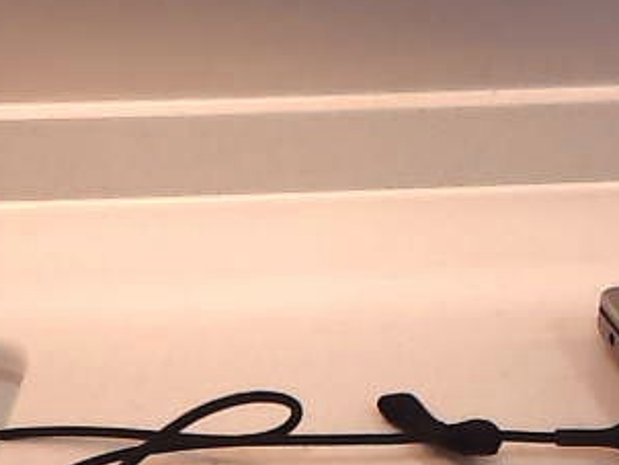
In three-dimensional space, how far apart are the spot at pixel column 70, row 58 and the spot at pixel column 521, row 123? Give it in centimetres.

24.7 centimetres

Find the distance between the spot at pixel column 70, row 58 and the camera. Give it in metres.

0.498 metres

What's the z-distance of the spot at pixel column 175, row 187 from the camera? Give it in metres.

0.517 metres

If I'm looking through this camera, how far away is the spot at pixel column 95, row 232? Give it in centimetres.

47.9 centimetres

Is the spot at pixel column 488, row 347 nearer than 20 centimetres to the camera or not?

no

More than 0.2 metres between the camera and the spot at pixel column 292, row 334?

yes

